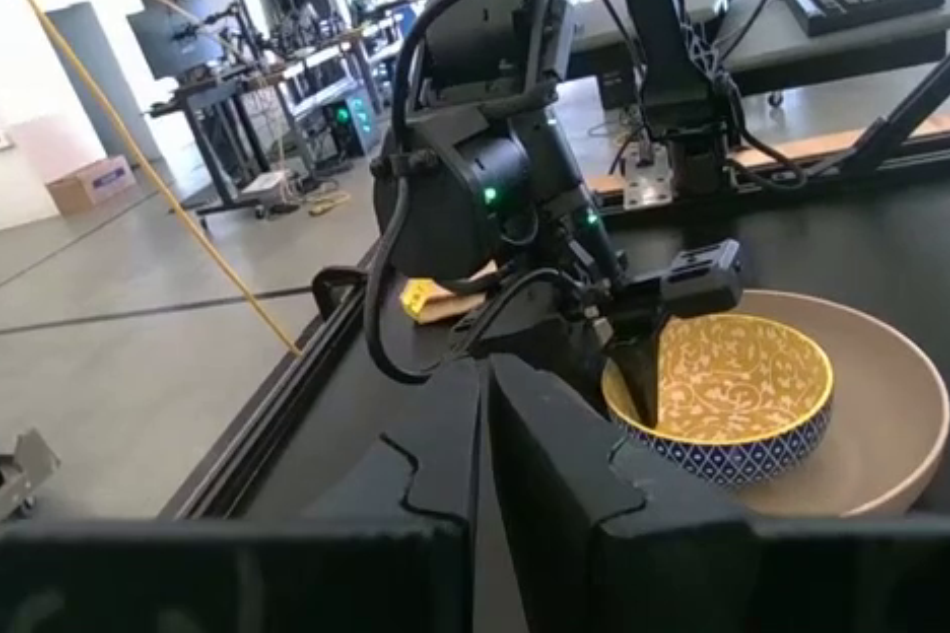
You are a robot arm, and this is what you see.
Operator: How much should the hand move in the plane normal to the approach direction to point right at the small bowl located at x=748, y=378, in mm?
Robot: Right 182 millimetres and down 137 millimetres
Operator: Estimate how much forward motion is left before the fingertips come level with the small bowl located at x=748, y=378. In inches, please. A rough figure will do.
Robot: 10 inches
